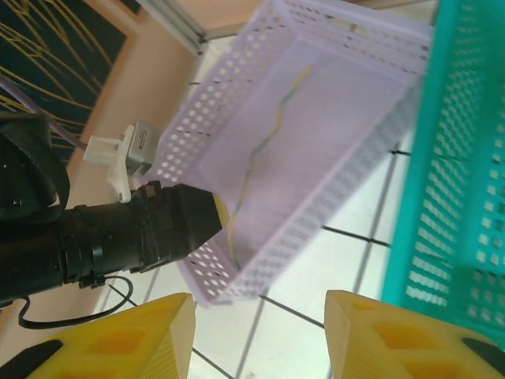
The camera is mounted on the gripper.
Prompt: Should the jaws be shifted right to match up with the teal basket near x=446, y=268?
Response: Yes

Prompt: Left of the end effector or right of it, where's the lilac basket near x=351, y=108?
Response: Hmm, right.

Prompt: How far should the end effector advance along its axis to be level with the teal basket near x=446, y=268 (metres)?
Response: 0.132 metres in the pointing direction.

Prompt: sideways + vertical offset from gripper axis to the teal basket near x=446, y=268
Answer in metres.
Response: You'd move 0.157 metres right and 0.096 metres down.

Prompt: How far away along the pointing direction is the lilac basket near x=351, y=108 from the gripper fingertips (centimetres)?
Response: 32.1 centimetres more.

